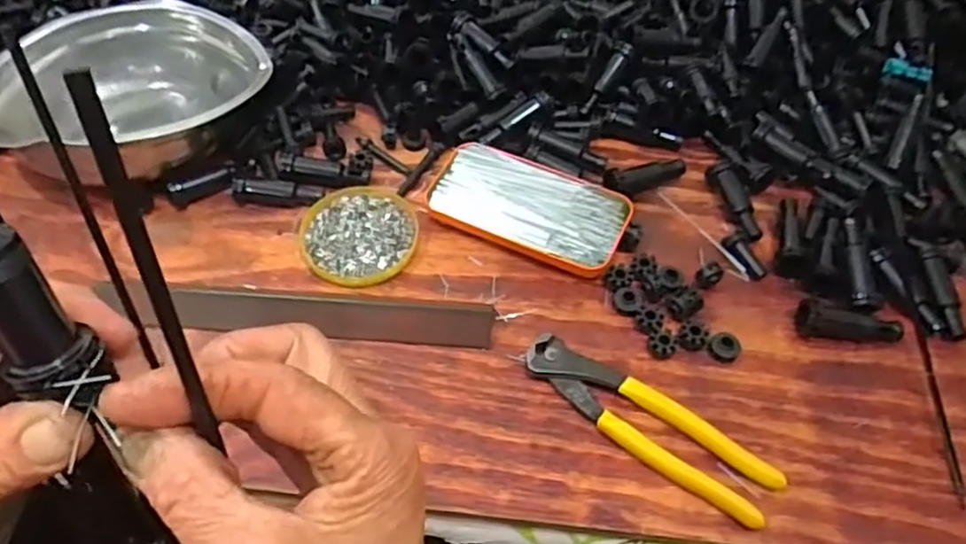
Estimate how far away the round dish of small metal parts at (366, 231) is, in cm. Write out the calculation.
Opposite edges: (298, 236), (419, 236)
Actual span ≈ 8.8 cm
Span in the image = 419 - 298 = 121 px
Focal length ≈ 710 px
Depth = focal length * actual span / span in the image = 710 * 8.8 / 121 = 51.6 cm
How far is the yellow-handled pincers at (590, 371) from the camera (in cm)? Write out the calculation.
Opposite edges: (524, 357), (765, 517)
Actual span ≈ 17.8 cm
Span in the image = sqrt((765 - 524)^2 + (517 - 357)^2) = 289 px
Depth = focal length * actual span / span in the image = 710 * 17.8 / 289 = 43.7 cm
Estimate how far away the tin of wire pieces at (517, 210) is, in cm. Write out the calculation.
Opposite edges: (438, 174), (619, 244)
Actual span ≈ 14.5 cm
Span in the image = sqrt((619 - 438)^2 + (244 - 174)^2) = 194 px
Depth = focal length * actual span / span in the image = 710 * 14.5 / 194 = 53.1 cm
